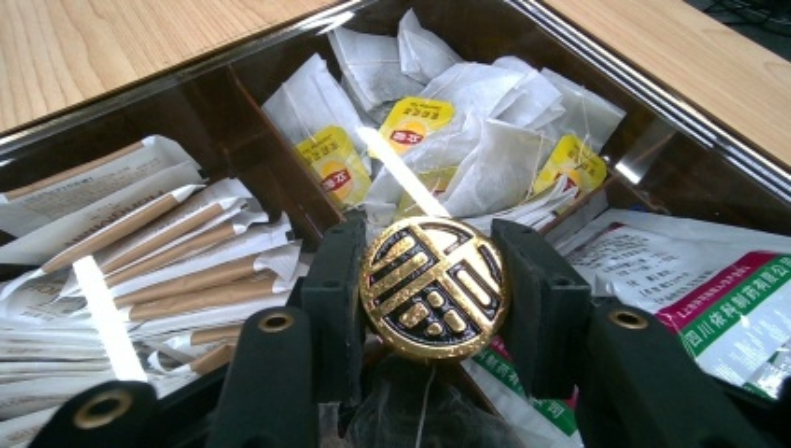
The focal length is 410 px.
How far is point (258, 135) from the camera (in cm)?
17.8
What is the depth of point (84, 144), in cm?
14.3
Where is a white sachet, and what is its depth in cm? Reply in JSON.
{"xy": [366, 51], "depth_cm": 17.8}
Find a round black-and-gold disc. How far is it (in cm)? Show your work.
Location: (435, 297)
Opposite edges: (434, 219), (434, 357)
Size in pixels = 357 − 219 = 138 px
Physical size ≈ 3.1 cm
Distance from the camera = focal length × physical size ÷ size in pixels = 410 × 3.1 ÷ 138 = 9.2 cm
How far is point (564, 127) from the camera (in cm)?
17.1
